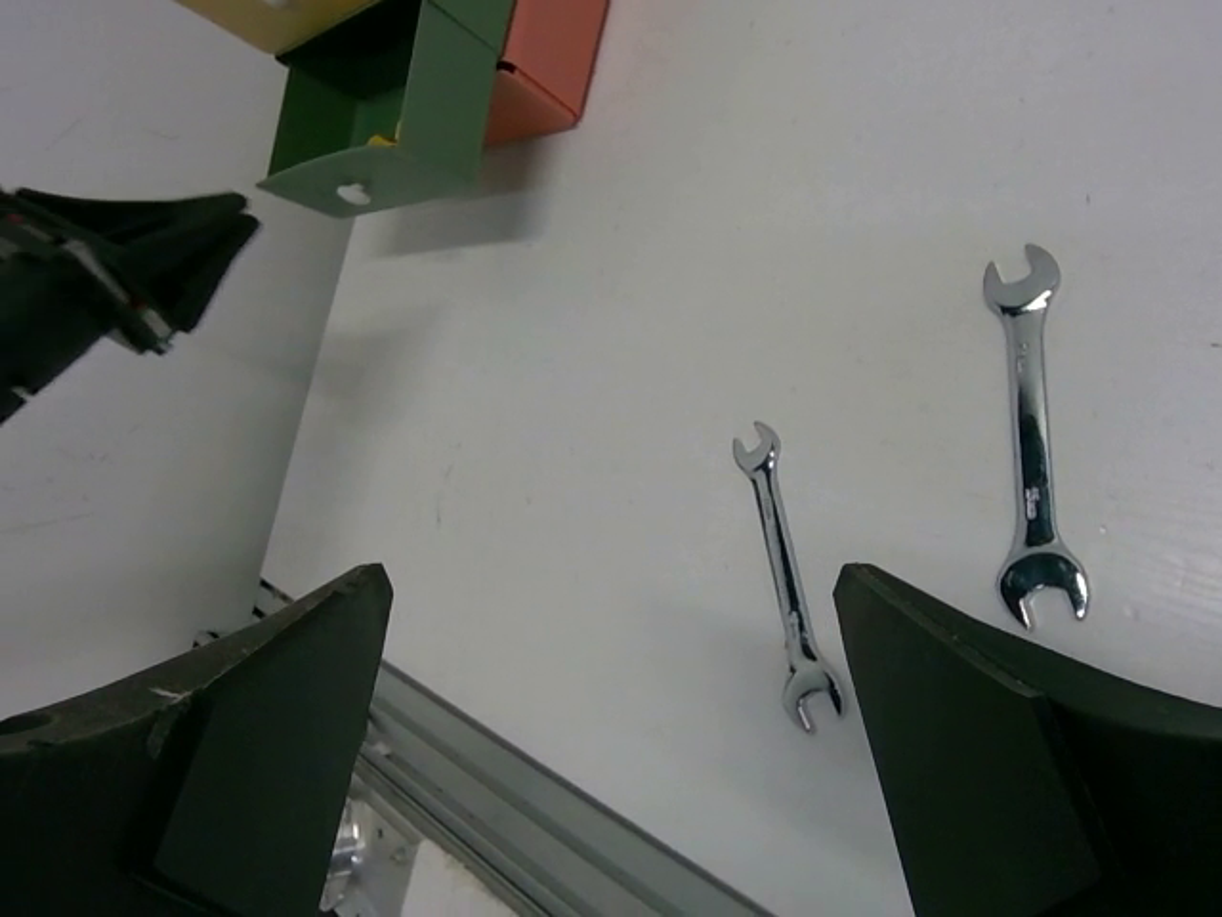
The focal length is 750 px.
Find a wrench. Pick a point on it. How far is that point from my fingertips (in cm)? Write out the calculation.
Where the fingertips would meet: pixel (610, 581), depth ≈ 14.9 cm
Wrench: pixel (1037, 564), depth ≈ 29.2 cm
Forward = object depth - fingertip depth = 29.2 - 14.9 = 14.3 cm
Right of the fingertips ≈ 16.5 cm
Down from the fingertips ≈ 1.6 cm
Distance = √(forward² + right² + down²) = √(14.3² + 16.5² + 1.6²) = 21.9 cm
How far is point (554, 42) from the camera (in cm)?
51.2
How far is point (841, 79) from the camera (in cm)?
40.5
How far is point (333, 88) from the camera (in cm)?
57.8
